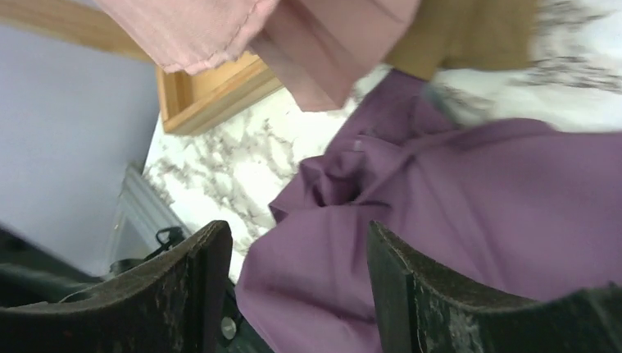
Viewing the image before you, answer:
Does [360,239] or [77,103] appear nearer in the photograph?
[360,239]

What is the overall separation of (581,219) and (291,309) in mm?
206

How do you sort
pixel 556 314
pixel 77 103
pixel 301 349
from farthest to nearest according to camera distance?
pixel 77 103 → pixel 301 349 → pixel 556 314

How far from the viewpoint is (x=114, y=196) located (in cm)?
68.2

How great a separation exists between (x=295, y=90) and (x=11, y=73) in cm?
49.1

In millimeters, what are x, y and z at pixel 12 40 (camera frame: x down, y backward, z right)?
(-178, -464, -392)

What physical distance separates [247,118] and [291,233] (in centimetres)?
21.9

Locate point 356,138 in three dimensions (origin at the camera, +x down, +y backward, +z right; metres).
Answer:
(-0.035, -0.325, 0.042)

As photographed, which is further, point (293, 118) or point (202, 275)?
point (293, 118)

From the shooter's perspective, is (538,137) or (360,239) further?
(360,239)

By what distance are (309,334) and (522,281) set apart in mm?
153

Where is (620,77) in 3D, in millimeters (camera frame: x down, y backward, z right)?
(-66, -238, 208)

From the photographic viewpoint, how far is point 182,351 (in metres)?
0.09

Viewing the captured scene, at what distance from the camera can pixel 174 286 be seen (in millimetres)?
86

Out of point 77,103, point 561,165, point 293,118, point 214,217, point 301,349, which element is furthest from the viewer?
point 77,103

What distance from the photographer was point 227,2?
92 millimetres

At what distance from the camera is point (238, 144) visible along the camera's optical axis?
48.2 cm

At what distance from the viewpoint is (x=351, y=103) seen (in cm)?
37.1

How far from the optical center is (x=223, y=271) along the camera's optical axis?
0.436 ft

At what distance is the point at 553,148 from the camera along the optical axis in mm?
210

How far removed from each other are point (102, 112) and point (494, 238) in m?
0.61

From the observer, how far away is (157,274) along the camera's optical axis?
0.09m

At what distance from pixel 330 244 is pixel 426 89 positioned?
0.532 feet
